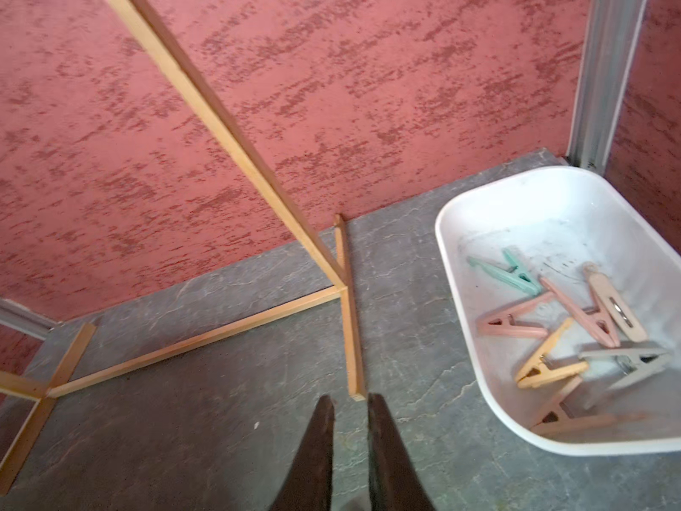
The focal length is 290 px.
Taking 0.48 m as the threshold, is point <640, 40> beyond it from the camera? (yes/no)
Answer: No
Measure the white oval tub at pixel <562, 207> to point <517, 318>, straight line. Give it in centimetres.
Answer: I'd say 13.4 cm.
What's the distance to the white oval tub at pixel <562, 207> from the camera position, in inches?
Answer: The camera is 12.5 in from the white oval tub at pixel <562, 207>.
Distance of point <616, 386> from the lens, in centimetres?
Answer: It's 22.6 cm away.
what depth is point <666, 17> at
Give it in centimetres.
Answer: Looks like 24.5 cm.
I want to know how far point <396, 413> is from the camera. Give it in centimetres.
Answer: The camera is 29.7 cm from point <396, 413>.
